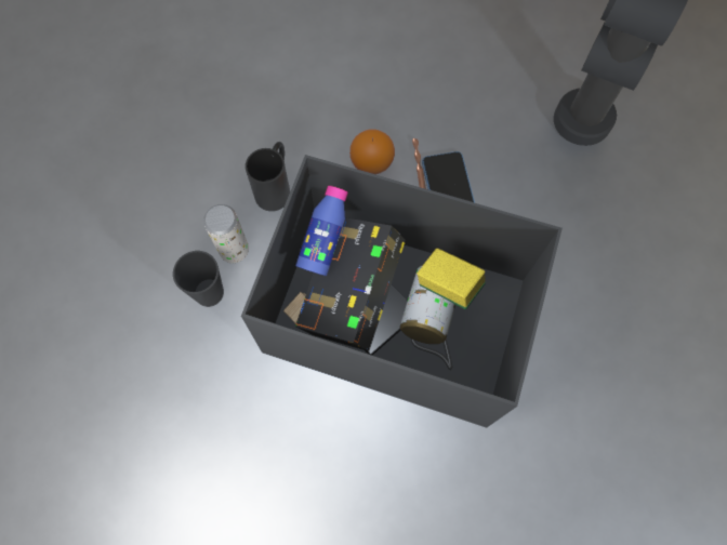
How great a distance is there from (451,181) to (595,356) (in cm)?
38.2

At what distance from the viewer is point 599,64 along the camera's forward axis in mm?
1083

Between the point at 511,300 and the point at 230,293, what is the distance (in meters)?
0.47

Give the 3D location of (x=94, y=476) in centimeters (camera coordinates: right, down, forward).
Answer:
(-42.3, 32.1, 105.9)

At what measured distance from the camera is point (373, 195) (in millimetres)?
1049

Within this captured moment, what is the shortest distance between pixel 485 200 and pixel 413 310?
285mm

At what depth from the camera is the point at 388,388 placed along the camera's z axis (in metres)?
1.05

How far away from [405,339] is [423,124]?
16.14 inches

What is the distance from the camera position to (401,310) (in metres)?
1.13

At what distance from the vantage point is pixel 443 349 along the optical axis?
3.710ft

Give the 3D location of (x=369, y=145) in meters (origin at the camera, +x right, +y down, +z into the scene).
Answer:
(0.010, -0.218, 1.179)

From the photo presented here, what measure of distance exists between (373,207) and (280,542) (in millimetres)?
533

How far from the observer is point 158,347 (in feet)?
3.71

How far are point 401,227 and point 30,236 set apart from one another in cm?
65.9

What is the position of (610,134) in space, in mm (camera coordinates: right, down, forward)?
(448, -250, 1272)

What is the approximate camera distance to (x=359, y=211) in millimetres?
1121

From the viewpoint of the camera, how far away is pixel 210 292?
107.5 cm

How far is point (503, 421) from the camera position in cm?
109.6
